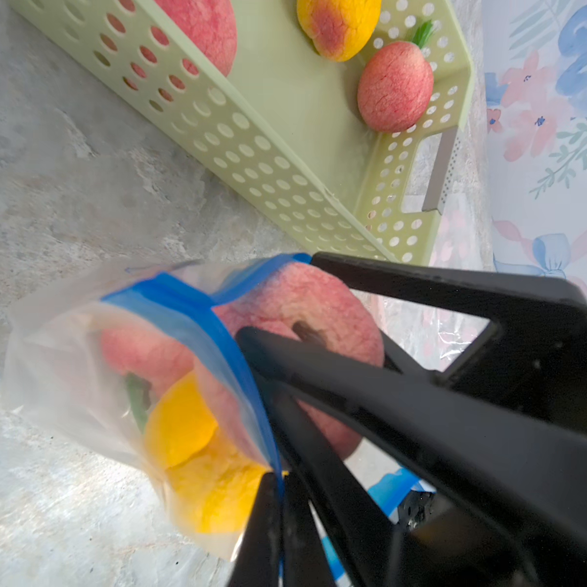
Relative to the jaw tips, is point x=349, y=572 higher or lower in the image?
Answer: lower
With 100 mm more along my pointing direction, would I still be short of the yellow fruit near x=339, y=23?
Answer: yes
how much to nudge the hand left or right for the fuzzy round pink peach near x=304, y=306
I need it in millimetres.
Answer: 6 mm to the right
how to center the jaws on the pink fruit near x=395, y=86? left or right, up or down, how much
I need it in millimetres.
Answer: 97 mm to the right, 113 mm up
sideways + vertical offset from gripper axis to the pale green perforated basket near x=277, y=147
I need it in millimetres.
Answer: 3 mm to the left, 77 mm up
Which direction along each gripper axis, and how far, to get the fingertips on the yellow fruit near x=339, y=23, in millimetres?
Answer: 43 mm to the right, 150 mm up, 247 mm forward
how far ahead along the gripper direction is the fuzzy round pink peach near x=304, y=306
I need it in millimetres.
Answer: ~26 mm
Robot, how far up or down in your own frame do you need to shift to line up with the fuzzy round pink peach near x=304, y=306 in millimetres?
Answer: 41 mm up
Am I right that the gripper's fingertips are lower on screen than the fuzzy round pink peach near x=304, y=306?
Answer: yes
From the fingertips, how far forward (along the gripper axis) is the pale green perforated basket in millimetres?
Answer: ~119 mm
